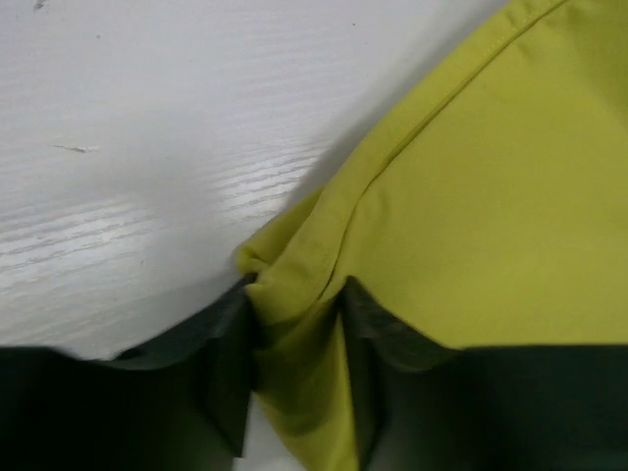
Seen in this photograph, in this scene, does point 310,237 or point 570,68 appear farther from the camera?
point 570,68

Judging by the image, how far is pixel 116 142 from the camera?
0.138m

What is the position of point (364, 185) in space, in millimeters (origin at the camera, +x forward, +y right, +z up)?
(149, 18, 21)

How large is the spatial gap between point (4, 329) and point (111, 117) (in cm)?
8.2

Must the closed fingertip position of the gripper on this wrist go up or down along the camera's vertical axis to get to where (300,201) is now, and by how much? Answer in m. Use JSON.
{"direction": "up", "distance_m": 0.032}

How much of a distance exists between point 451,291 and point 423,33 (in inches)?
4.65

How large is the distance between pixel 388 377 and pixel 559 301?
6.32 inches

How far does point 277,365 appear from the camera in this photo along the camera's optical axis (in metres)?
0.131

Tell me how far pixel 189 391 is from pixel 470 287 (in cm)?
13.0

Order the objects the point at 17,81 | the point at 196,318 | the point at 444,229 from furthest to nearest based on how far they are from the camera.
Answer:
the point at 444,229 > the point at 17,81 > the point at 196,318

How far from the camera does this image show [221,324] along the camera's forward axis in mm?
96

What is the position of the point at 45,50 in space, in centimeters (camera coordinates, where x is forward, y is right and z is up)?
(12.9, -9.2, 6.5)

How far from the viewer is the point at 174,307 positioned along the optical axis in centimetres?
14.7

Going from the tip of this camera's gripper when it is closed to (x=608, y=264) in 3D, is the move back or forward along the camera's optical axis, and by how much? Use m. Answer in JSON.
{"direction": "forward", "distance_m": 0.033}

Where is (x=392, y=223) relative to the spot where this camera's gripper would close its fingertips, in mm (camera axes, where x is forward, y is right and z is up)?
(6, 36, 23)

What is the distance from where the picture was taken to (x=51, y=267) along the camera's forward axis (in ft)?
0.437

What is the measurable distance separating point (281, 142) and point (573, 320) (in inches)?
6.19

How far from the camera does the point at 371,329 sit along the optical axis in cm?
9.1

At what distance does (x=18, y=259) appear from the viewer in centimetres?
13.0

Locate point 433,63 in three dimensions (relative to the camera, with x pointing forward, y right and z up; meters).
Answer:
(0.178, 0.054, 0.083)

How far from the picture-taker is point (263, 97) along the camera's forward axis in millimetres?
154

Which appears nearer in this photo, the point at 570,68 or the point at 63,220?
the point at 63,220

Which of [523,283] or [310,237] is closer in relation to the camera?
[310,237]

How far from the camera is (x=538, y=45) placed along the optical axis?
180 mm

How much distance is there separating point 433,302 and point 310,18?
0.422 ft

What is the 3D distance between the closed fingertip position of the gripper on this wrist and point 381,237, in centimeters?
3.6

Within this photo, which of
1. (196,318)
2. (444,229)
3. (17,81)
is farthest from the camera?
(444,229)
